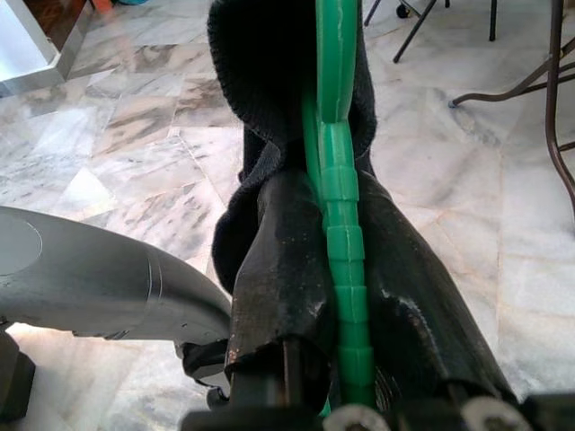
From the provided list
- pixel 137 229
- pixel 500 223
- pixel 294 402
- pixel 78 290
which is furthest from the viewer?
pixel 137 229

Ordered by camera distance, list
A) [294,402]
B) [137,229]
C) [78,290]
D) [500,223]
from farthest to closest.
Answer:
[137,229] > [500,223] > [78,290] > [294,402]

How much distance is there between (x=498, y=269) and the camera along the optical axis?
0.871m

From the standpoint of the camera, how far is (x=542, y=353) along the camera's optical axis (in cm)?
74.0

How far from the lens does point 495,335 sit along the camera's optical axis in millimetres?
777

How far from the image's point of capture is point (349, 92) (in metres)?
0.065

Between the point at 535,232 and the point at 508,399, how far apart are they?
1031 mm

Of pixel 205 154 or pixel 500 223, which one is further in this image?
pixel 205 154

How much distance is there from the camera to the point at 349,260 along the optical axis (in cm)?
5.9

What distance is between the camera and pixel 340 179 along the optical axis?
64 millimetres

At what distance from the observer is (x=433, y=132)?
121.1 centimetres

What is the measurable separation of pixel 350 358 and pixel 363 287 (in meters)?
0.011

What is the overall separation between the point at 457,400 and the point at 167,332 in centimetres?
34.7

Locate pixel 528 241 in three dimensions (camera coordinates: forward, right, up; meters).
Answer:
(0.903, 0.591, -0.078)

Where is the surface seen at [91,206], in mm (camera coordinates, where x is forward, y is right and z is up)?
(1235, -692, 10)

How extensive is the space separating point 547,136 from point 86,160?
1538 millimetres

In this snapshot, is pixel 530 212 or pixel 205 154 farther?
pixel 205 154

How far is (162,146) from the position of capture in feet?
4.501

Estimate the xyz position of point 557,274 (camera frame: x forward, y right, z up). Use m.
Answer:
(0.838, 0.615, -0.150)

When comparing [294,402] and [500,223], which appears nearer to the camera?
[294,402]

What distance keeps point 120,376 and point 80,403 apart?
0.329ft

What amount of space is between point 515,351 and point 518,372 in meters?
0.041

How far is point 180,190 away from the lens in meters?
1.199
